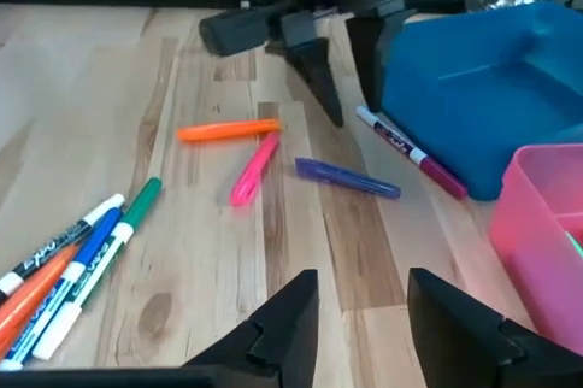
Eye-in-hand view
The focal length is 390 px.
- If the image were flipped only top to bottom, which side of the blue marker at (18, 353) would the purple-capped marker at (313, 169) be on, left or right?
- right
- If your gaze crosses the photo side to side and lands on the purple-capped marker at (313, 169) later than the blue marker at (18, 353), which edge is it heading toward, left or right?
- right
- If depth keying removed only the more distant of the purple-capped marker at (313, 169) and the blue marker at (18, 353), would the blue marker at (18, 353) stay in the picture?
- yes
